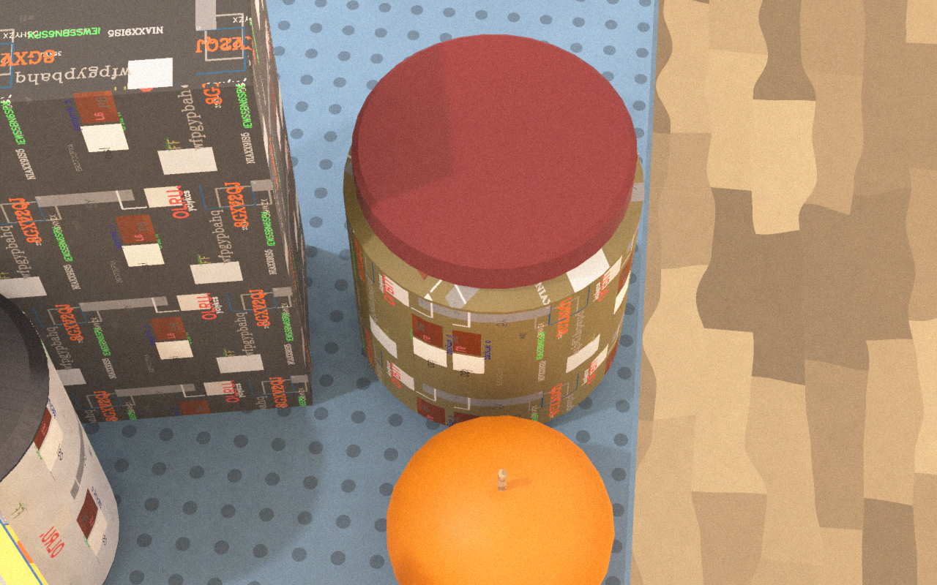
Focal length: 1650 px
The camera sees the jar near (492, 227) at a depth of 45.9 cm.
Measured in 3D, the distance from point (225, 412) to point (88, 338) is 6.6 cm.
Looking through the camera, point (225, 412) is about 54.7 cm away.
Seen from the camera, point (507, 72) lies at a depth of 48.6 cm.
